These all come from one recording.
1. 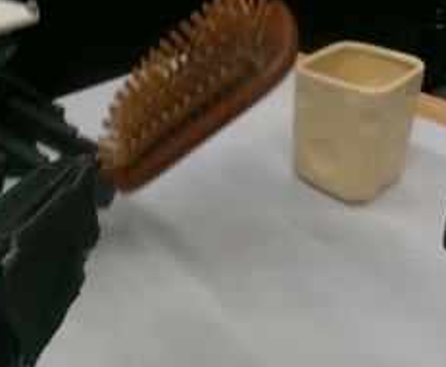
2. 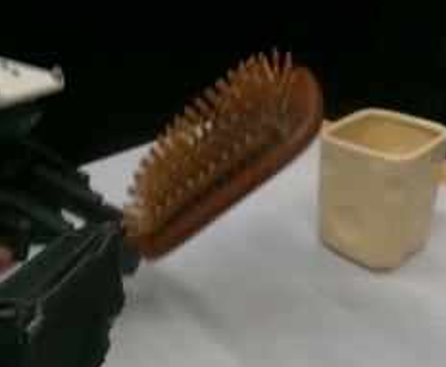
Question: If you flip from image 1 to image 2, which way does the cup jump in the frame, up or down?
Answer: down

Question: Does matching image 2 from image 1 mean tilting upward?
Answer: yes

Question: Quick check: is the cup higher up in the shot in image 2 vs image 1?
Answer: no

